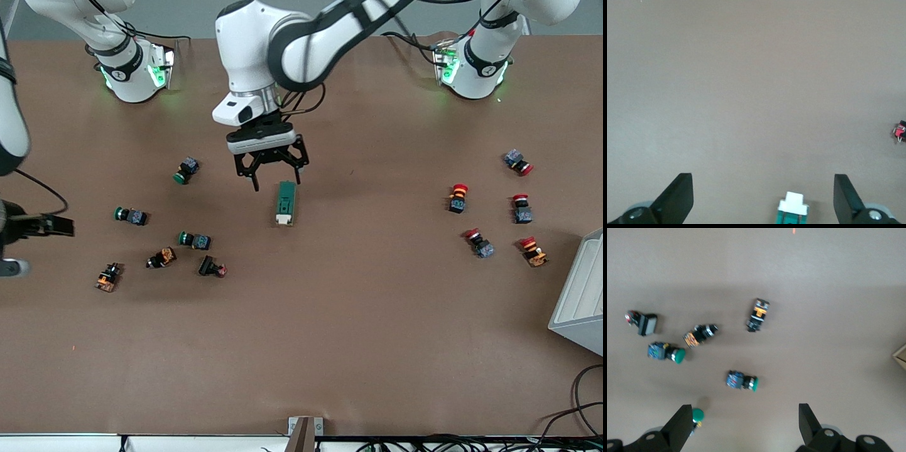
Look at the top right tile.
- What lateral and vertical jog brings the TCP onto the line toward the switch seen at (790, 219)? Don't use digits.
- right one inch and down five inches
- How far should I advance the hand so its fingertips are level with the switch seen at (790, 219)? Don't use digits.
- six inches
